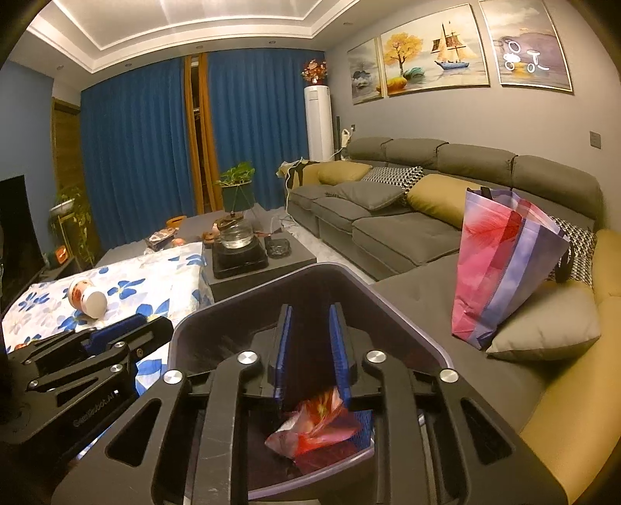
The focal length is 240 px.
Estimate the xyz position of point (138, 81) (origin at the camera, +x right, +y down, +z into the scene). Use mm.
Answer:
(-2247, -2283, 1933)

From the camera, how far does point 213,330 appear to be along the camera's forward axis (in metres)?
0.282

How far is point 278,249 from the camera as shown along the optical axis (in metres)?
1.048

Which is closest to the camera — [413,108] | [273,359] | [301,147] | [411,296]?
[273,359]

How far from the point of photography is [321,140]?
2931 mm

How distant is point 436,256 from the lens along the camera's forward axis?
101.3 centimetres

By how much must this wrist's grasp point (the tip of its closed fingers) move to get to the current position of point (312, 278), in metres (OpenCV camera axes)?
(0.004, -0.006, 0.179)

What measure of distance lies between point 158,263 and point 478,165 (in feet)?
5.821

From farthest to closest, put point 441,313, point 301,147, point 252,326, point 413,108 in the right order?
point 301,147 > point 413,108 > point 441,313 > point 252,326

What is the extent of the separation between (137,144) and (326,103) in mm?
2571

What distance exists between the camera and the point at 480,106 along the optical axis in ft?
3.860

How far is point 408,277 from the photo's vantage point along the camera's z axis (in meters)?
0.812

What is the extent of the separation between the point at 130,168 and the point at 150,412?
3.455 m

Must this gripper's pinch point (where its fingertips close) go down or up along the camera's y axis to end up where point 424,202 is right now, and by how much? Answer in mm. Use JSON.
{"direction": "up", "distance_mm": 385}

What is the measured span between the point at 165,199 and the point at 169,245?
2.091 meters

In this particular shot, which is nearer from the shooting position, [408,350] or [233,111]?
[408,350]

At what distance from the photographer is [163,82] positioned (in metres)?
2.103

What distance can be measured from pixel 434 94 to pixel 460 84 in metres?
0.292

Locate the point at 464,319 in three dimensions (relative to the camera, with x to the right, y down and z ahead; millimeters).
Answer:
(400, 167, 509)

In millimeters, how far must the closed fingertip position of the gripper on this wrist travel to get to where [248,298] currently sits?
181

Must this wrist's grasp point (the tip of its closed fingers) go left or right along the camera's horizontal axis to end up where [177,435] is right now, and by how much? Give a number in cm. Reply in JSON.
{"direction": "left", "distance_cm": 3.9}

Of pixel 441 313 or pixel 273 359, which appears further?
pixel 441 313

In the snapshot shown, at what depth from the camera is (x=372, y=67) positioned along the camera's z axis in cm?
203.0

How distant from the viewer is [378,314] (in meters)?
0.228

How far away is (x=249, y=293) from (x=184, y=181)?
3073mm

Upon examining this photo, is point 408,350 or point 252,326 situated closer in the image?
point 408,350

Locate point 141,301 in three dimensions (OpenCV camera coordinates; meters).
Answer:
(-0.299, 0.084, 0.348)
